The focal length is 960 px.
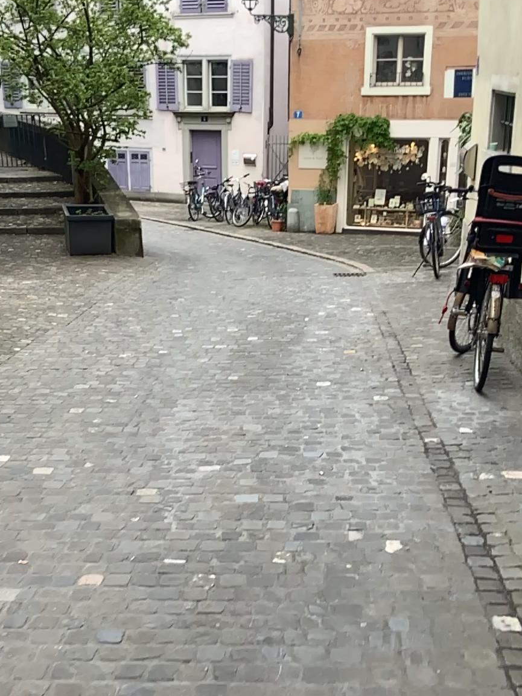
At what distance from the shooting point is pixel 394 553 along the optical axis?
3.57 meters

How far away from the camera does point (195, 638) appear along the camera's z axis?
297 centimetres

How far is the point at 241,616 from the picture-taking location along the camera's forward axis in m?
3.11

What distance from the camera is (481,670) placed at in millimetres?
2760

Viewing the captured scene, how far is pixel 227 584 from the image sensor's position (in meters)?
3.33

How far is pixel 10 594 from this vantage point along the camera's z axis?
3285 mm

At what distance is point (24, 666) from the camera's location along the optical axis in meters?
2.81

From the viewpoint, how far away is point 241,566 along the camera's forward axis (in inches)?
137
